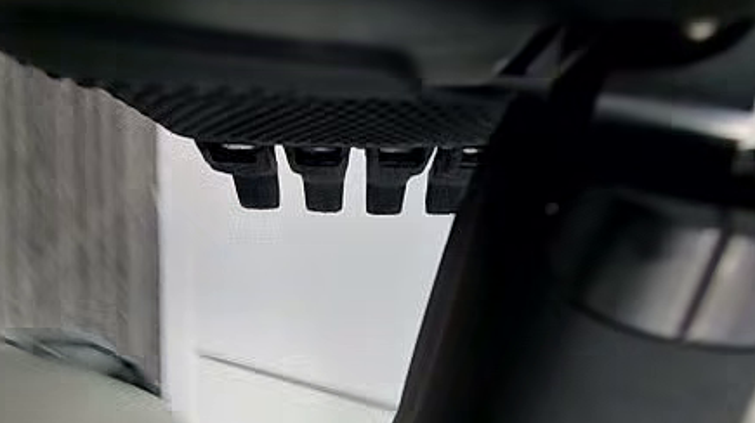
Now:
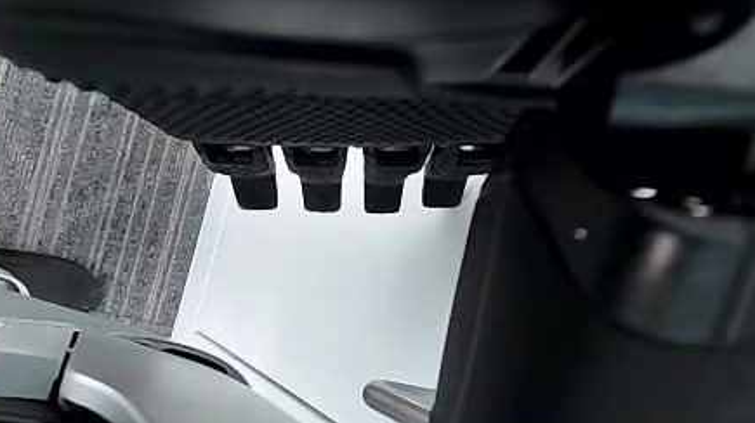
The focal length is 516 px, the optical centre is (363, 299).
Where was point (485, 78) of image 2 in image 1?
on the gripper
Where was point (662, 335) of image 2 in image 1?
on the gripper
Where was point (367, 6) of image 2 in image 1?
on the gripper
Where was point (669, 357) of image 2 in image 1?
on the gripper
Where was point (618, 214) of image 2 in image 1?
on the gripper
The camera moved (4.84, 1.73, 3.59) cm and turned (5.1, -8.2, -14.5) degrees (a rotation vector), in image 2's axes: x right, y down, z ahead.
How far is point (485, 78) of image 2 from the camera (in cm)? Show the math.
In image 1: it moves with the camera, so can't triangulate
Depth ≈ 5.3 cm
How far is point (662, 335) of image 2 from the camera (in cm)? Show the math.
In image 1: it moves with the camera, so can't triangulate
Depth ≈ 4.4 cm
